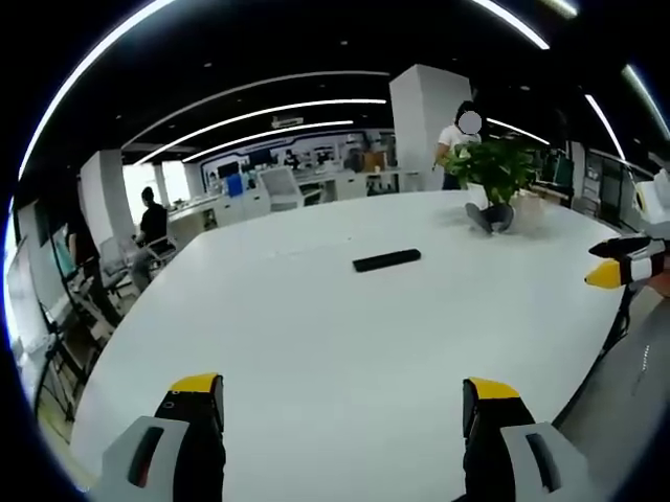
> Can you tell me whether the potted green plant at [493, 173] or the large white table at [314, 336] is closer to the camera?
the large white table
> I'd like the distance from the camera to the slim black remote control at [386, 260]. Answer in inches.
18.2 in
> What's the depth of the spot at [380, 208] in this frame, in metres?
0.886 m
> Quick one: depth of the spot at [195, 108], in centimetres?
241.3 cm
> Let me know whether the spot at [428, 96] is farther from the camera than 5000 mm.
no
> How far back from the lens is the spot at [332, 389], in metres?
0.221 m
